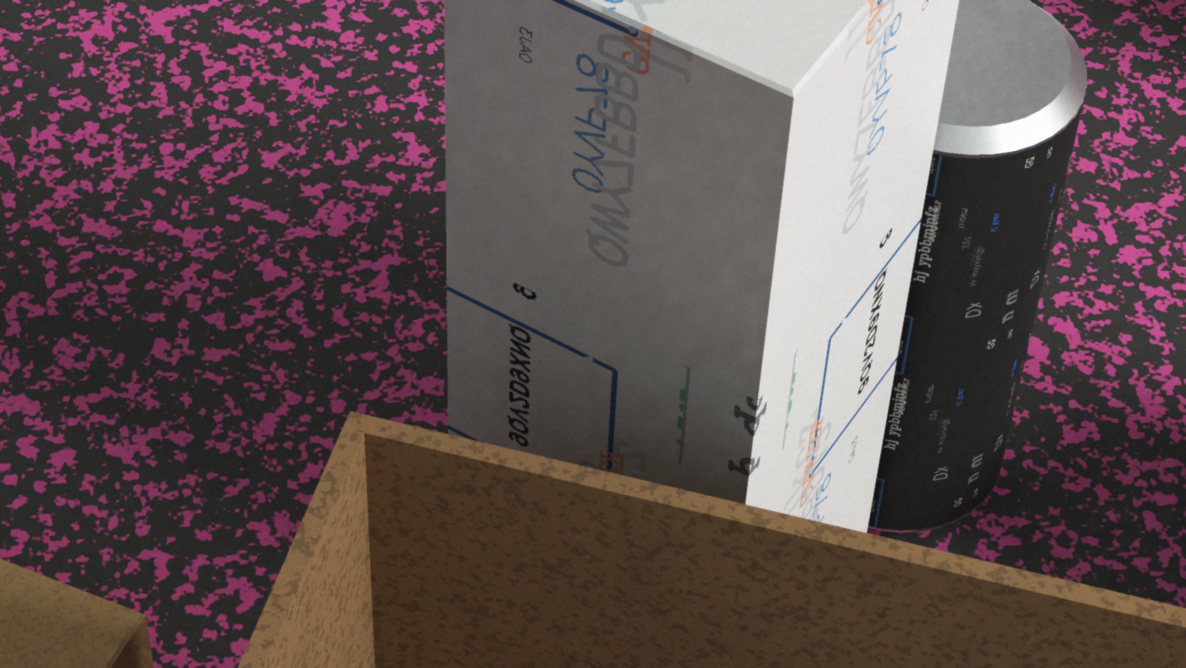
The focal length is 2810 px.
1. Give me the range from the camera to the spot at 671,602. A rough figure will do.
21 inches
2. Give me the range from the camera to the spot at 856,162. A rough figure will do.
20 inches
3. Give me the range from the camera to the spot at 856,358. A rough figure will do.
23 inches
